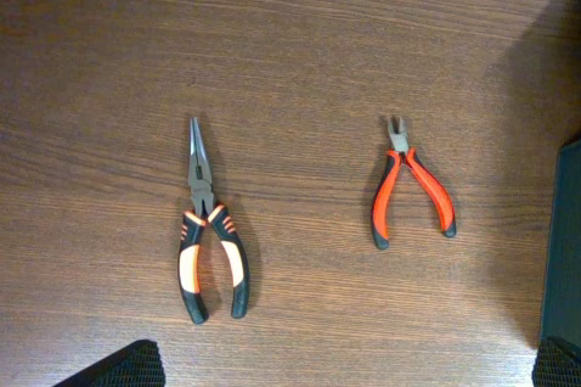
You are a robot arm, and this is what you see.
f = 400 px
Query: Suppose a calibration error shifted a marker from the long-nose pliers at x=201, y=195 to the red cutters at x=429, y=185. In which direction is the shift, right or left?
Result: right
Query: If x increases rightward in the image, is the image x of the long-nose pliers at x=201, y=195 minus the image x of the red cutters at x=429, y=185 negative or positive?
Result: negative
